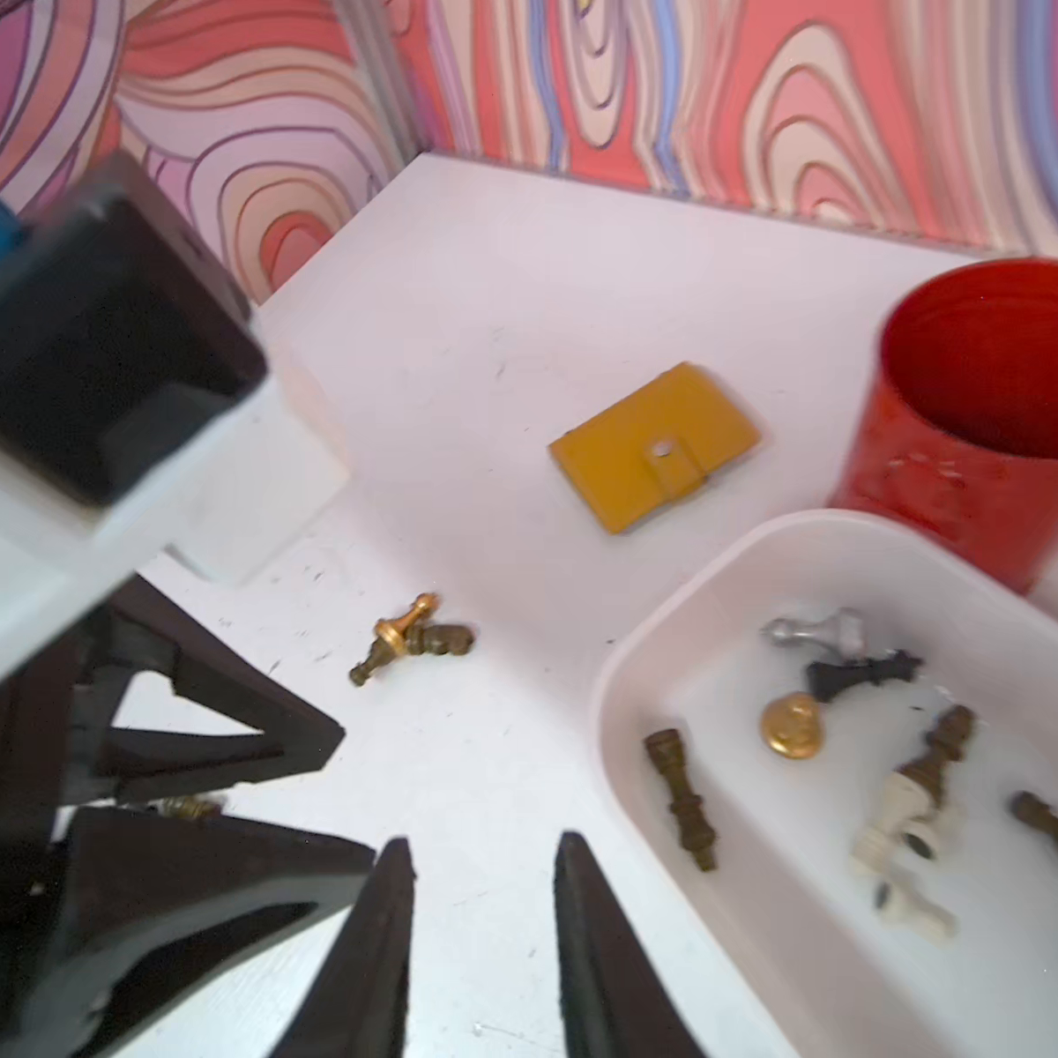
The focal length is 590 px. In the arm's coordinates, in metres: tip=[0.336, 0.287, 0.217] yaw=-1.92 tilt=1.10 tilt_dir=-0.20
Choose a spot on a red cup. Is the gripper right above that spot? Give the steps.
Red cup: pixel (1042, 365)
Spot straight below the gripper: (616, 937)
Offset right in the picture ≈ 0.211 m
Offset up in the picture ≈ 0.189 m
Picture right, in the arm's axes = (cos(yaw), sin(yaw)) = (cos(-1.92), sin(-1.92)) = (-0.342, -0.940)
Picture up, in the arm's axes = (-sin(yaw), cos(yaw)) = (0.940, -0.342)
Move = offset right × picture right + offset up × picture up = 0.211 × (-0.342, -0.940) + 0.189 × (0.940, -0.342) = (0.105, -0.263) m
Goal = tip + move = (0.336, 0.287) + (0.105, -0.263) = (0.441, 0.024) m
Length of the move = √(0.105² + (-0.263)²) = 0.283 m
Lined up (within 0.02 m)? 0.283 ≥ 0.02, so no
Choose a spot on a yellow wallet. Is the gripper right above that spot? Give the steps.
Yellow wallet: pixel (637, 457)
Spot straight below the gripper: (616, 937)
Offset right in the picture ≈ 0.040 m
Offset up in the picture ≈ 0.234 m
Picture right, in the arm's axes = (cos(yaw), sin(yaw)) = (cos(-1.92), sin(-1.92)) = (-0.342, -0.940)
Picture up, in the arm's axes = (-sin(yaw), cos(yaw)) = (0.940, -0.342)
Move = offset right × picture right + offset up × picture up = 0.040 × (-0.342, -0.940) + 0.234 × (0.940, -0.342) = (0.206, -0.118) m
Goal = tip + move = (0.336, 0.287) + (0.206, -0.118) = (0.542, 0.169) m
Length of the move = √(0.206² + (-0.118)²) = 0.237 m
Lined up (within 0.02 m)? 0.237 ≥ 0.02, so no
